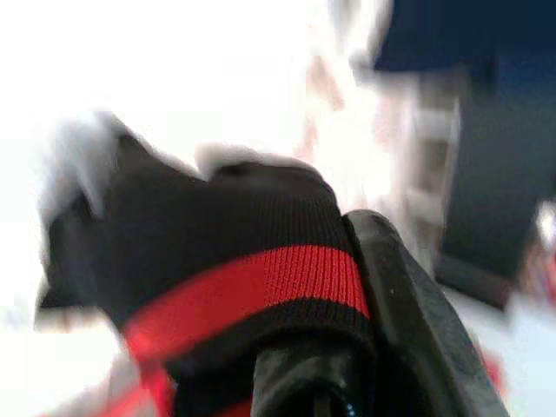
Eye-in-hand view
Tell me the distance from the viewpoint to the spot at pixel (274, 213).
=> 77 mm
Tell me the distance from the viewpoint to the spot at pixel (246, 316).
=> 63 mm
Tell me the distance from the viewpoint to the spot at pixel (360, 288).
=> 62 mm
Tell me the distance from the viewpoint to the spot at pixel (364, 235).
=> 71 mm
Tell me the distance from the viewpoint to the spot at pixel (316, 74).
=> 1013 mm
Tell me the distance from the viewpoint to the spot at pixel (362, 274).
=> 63 mm
